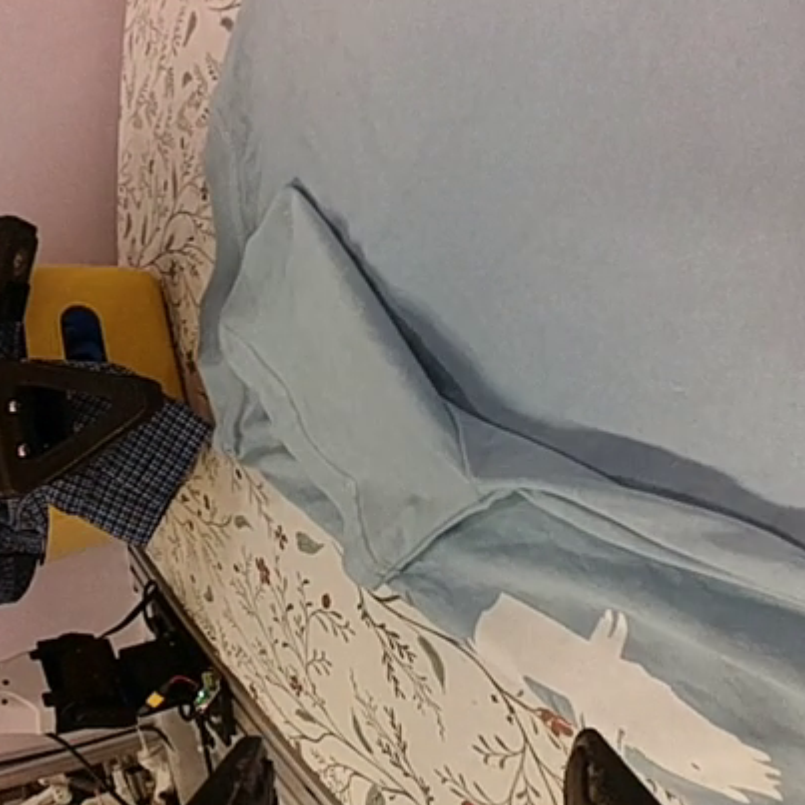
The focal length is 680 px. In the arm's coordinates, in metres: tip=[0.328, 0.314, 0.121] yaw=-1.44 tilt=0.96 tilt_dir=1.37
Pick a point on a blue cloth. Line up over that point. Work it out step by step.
Blue cloth: at (122, 490)
Spot straight below the gripper: (748, 574)
Offset right in the image ≈ -0.382 m
Offset up in the image ≈ -0.048 m, after correcting for the viewing angle (in raw pixels, the point is above the landing spot)
Image right, in the arm's axes = (cos(yaw), sin(yaw)) = (cos(-1.44), sin(-1.44)) = (0.130, -0.991)
Image up, in the arm's axes = (-sin(yaw), cos(yaw)) = (0.991, 0.130)
Move = offset right × image right + offset up × image up = -0.382 × (0.130, -0.991) + (-0.048) × (0.991, 0.130) = (-0.097, 0.372) m
New position = tip + move = (0.328, 0.314) + (-0.097, 0.372) = (0.231, 0.686) m
Distance to move = √((-0.097)² + 0.372²) = 0.384 m
Lined up already (within 0.02 m)? 0.384 ≥ 0.02, so no
